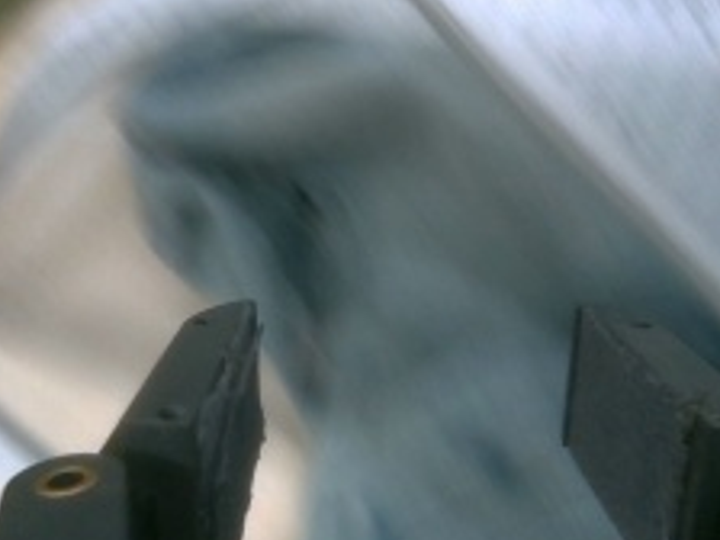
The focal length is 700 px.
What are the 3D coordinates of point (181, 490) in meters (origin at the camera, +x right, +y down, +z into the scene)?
(-0.018, 0.022, 0.070)

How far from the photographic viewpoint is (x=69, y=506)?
63mm

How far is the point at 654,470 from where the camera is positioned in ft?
0.257

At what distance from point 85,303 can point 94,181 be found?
53 millimetres

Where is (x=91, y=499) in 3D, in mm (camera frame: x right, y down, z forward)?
(-25, 22, 64)

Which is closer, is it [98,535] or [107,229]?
[98,535]

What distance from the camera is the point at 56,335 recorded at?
0.231 m

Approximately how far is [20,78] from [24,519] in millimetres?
284

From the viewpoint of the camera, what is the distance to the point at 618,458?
0.087 metres

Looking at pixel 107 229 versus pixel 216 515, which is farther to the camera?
pixel 107 229

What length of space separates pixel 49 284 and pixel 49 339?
21 millimetres

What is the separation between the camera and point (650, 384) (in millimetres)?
81

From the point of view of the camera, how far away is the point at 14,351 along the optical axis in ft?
0.748

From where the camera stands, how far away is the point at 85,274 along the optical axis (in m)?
0.242

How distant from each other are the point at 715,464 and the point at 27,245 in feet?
0.786

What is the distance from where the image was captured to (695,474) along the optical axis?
0.071 metres

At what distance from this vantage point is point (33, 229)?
253 mm

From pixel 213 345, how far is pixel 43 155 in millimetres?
219

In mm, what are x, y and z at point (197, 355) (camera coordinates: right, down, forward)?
(-20, 11, 85)

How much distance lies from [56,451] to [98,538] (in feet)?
0.551
